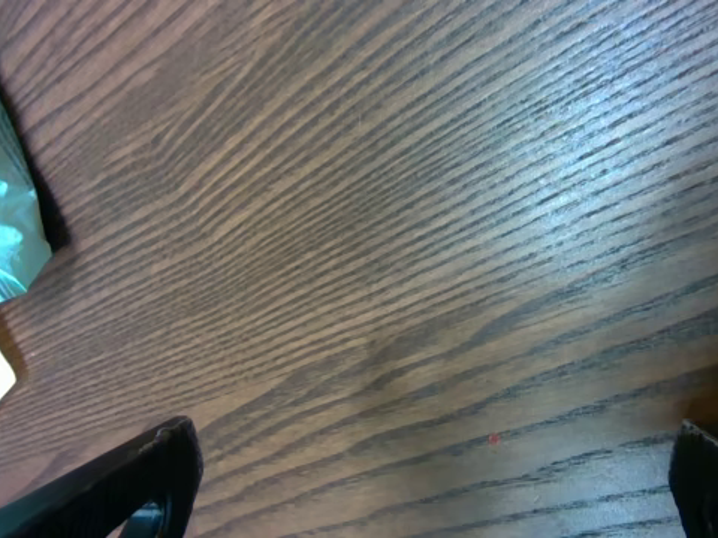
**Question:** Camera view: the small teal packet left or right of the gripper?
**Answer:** To line up with the small teal packet, the gripper must shift left.

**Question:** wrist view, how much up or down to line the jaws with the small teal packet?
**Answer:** For the arm to point straight at the small teal packet, its up/down shift in the gripper's own frame is 0.4 cm up.

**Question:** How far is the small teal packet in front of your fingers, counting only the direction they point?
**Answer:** The remaining forward travel before the fingers are even with the small teal packet is 9.2 cm.

